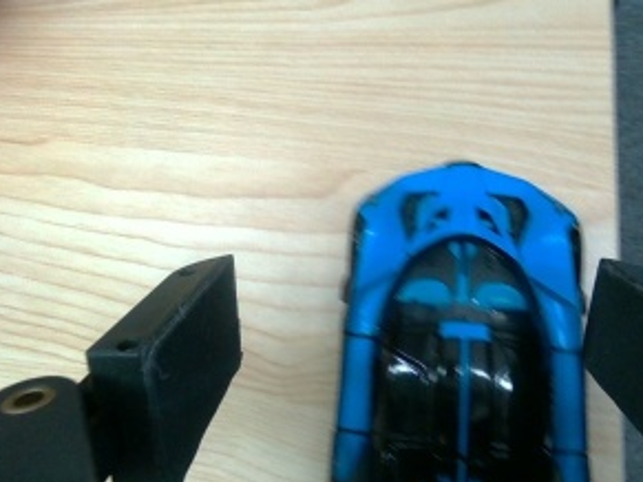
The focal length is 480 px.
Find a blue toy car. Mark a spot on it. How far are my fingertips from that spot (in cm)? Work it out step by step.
Where the fingertips would meet: pixel (401, 292), depth ≈ 11.2 cm
Blue toy car: pixel (460, 447), depth ≈ 11.0 cm
Forward = object depth - fingertip depth = 11.0 - 11.2 = -0.2 cm
Right of the fingertips ≈ 1.3 cm
Down from the fingertips ≈ 3.5 cm
Total distance = sqrt(forward^2 + right^2 + down^2) = sqrt((-0.2)^2 + 1.3^2 + 3.5^2) = 3.7 cm
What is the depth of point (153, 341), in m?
0.068
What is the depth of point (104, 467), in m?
0.067
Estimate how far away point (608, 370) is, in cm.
9.3
